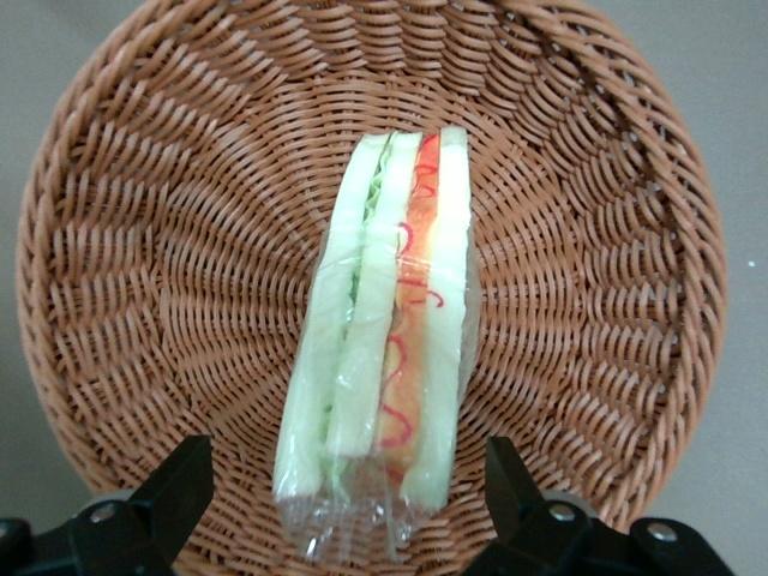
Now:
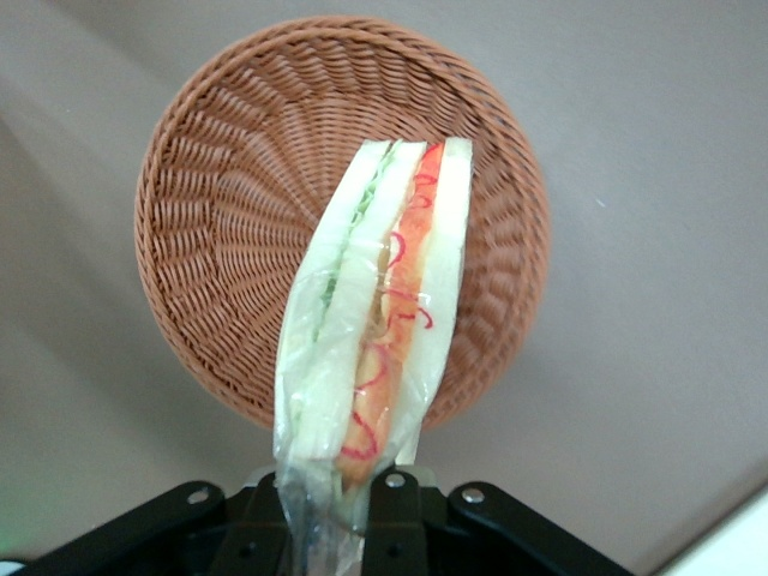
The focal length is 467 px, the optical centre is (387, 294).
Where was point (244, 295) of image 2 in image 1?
[201, 375]
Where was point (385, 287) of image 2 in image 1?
moved
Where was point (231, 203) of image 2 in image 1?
[187, 232]
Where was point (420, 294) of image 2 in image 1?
moved
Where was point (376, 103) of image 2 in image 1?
[428, 92]
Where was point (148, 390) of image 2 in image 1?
[43, 504]
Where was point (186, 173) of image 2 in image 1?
[114, 182]
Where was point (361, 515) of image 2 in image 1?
moved
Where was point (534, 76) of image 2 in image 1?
[671, 67]
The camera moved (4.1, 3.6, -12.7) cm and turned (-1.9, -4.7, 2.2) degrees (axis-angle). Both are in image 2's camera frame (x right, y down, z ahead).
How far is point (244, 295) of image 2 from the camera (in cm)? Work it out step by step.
In image 1: (201, 375)
Lens distortion: small
Corrected for the turn = (201, 375) rotated by (1.9, 4.7, -2.2) degrees = (248, 363)
Shift in y = 363 - 295 = 68 px
Pixels from centre = 363 - 294 = 69 px
Depth = (focal length · move down - pixels from centre · move ahead) / shift = (467 · 3.6 - 69 · (-12.7)) / 68 = (1681.2 - (-876.3)) / 68 = 2557.5 / 68 = 37.6 cm
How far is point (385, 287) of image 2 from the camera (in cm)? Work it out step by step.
In image 1: it moved, so can't triangulate
Depth by eye ≈ 14.7 cm
